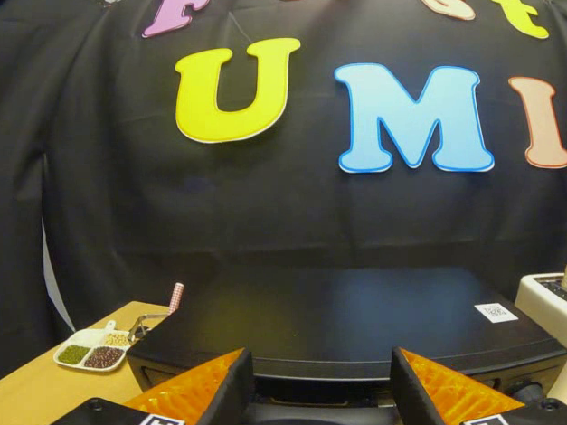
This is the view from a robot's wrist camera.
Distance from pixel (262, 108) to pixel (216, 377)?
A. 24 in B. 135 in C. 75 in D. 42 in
A

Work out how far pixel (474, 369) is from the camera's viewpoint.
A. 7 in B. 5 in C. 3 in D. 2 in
B

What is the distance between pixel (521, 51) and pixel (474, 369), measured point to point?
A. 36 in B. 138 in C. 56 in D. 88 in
A

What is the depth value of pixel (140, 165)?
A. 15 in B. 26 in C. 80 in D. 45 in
B

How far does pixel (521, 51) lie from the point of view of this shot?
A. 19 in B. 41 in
A

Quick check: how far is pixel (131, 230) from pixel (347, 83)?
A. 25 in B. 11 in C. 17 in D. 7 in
A

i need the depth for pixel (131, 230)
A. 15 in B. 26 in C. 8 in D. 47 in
B

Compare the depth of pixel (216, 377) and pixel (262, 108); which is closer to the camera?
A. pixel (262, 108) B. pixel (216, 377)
B

